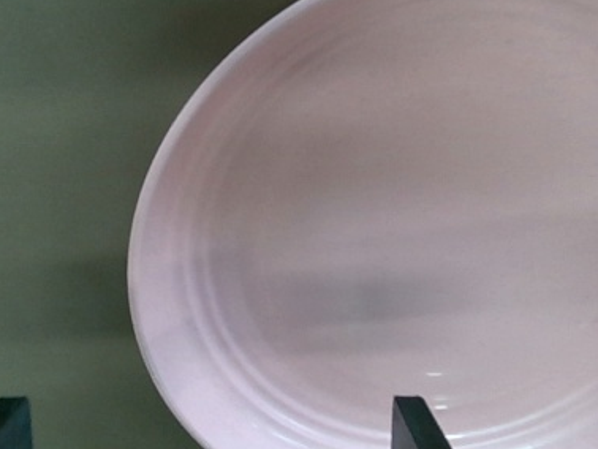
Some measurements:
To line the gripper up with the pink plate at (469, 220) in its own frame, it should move 3.1 in to the right and 1.8 in up.
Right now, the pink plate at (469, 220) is 3.8 in from the gripper tips.
